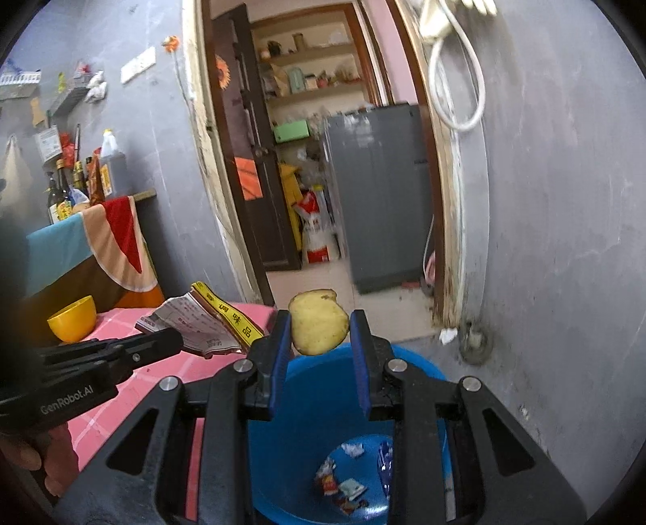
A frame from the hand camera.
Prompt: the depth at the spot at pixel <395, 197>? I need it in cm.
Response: approx. 100.7 cm

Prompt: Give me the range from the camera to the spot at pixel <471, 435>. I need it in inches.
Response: approx. 1.8 in

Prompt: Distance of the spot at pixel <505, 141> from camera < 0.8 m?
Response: yes

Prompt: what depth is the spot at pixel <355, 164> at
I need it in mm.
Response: approx. 958 mm

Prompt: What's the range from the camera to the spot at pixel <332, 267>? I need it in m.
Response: approx. 1.562 m

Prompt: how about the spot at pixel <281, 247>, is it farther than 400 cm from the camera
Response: no

